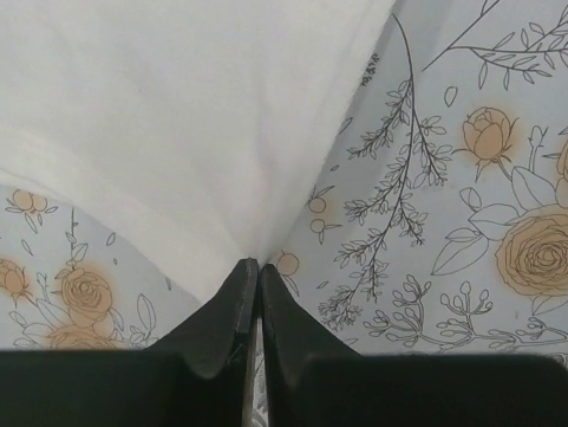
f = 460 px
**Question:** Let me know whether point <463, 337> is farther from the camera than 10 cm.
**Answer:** yes

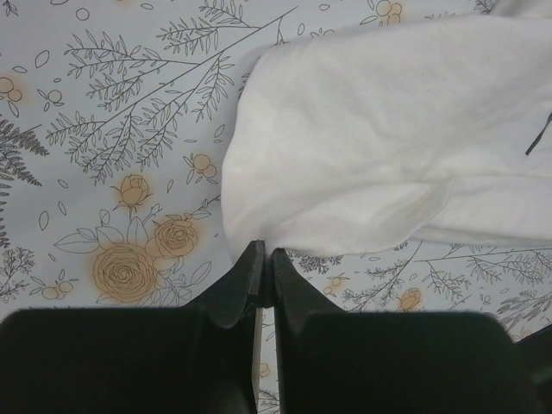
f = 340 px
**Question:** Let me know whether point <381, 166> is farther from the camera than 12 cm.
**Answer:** yes

